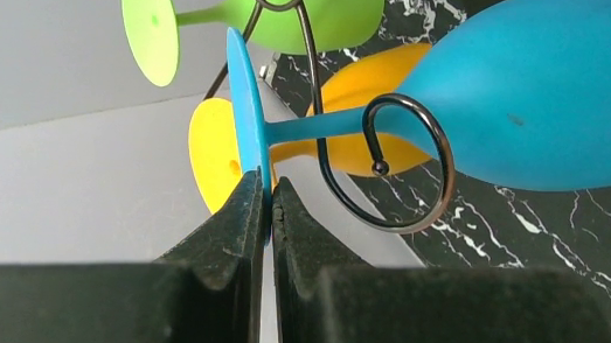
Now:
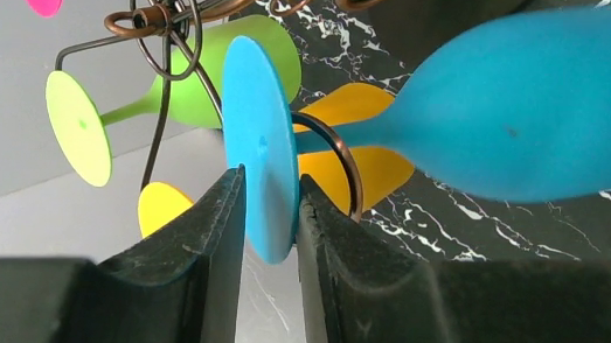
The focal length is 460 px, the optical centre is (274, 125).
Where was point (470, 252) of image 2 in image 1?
[517, 263]
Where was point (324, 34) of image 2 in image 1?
[407, 11]
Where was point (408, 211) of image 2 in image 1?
[459, 209]
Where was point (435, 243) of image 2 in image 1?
[481, 246]
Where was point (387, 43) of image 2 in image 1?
hidden
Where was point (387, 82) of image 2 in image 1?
hidden
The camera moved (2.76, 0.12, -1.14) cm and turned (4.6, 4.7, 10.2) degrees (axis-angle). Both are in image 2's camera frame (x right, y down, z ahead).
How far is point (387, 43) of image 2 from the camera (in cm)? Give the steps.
Same point in image 1: hidden, so can't triangulate
Depth ≈ 48.5 cm
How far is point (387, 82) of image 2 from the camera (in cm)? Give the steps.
Same point in image 1: hidden, so can't triangulate
Depth ≈ 51.1 cm
